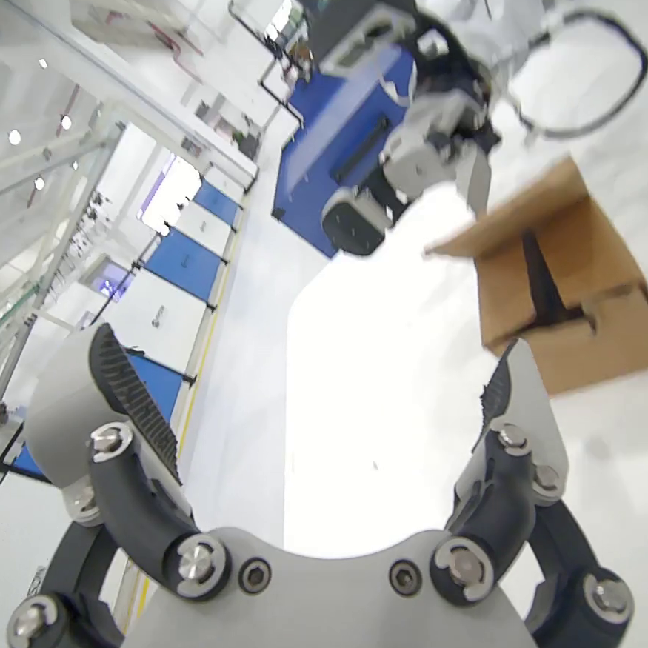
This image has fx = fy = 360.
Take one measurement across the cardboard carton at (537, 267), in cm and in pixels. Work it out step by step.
Physical span ~ 12.7 cm
Endpoints: (500, 206), (606, 379)
Apparent span = sqrt((606 - 500)**2 + (379 - 206)**2) = 203 px
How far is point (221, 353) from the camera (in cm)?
353.5
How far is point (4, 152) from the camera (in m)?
5.721
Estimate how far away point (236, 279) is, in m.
4.716
